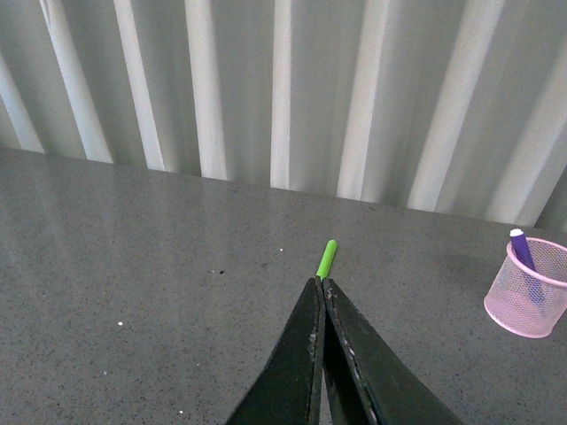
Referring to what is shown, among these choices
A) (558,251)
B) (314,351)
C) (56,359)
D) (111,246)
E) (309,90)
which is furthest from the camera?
(309,90)

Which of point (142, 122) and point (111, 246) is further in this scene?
point (142, 122)

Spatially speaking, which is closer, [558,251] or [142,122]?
[558,251]

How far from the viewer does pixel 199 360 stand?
0.388 meters

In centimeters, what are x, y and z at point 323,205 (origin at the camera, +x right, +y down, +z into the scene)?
(7.9, -2.3, 69.1)

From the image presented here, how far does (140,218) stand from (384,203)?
0.476 meters

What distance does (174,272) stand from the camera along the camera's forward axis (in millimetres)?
509

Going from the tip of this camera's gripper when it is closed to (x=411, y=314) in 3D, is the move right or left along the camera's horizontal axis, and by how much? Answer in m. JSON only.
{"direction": "right", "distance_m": 0.159}

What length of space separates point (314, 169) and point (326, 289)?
64.7 centimetres

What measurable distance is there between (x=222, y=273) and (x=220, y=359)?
145mm

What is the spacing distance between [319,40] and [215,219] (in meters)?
0.353

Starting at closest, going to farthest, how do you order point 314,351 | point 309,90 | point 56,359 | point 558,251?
point 314,351 < point 56,359 < point 558,251 < point 309,90

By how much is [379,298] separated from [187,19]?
1.797 feet

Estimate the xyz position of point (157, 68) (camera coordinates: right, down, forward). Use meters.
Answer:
(-0.239, -0.283, 0.667)

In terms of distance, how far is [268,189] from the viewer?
28.94 inches

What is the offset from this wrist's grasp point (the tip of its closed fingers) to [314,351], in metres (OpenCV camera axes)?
(-0.003, 0.005, -0.032)

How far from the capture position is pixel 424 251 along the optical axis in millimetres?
579

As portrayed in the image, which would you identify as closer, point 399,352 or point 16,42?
point 399,352

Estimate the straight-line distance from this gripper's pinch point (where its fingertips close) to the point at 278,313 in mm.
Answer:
362

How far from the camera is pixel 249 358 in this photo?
392mm

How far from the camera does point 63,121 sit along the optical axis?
790 millimetres

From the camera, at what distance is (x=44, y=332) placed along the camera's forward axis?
41.1cm

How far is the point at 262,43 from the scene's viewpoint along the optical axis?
61.0cm

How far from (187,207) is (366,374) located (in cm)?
63.0

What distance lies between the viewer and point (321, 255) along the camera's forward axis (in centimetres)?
55.5

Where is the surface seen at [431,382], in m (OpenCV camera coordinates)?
(0.159, 0.177, 0.377)

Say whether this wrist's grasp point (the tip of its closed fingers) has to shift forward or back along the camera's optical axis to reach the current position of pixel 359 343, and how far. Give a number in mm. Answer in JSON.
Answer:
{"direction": "back", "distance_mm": 29}
